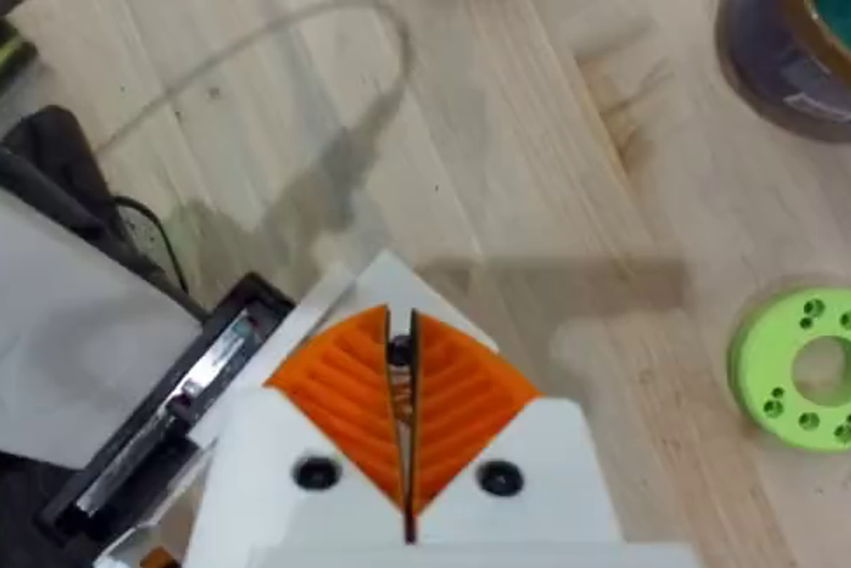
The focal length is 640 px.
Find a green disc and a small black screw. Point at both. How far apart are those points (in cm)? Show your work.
Green disc: pixel (832, 420), depth ~ 34.0 cm
Small black screw: pixel (498, 472), depth ~ 11.5 cm
Difference in the image plane ~ 21.8 cm
Depth difference = 34.0 - 11.5 = 22.5 cm
Total distance = sqrt(difference in the image plane**2 + depth difference**2) = sqrt(21.8**2 + 22.5**2) = 31.3 cm
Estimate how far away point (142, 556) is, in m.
0.200
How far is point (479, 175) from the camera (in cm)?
37.1
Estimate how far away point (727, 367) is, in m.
0.363
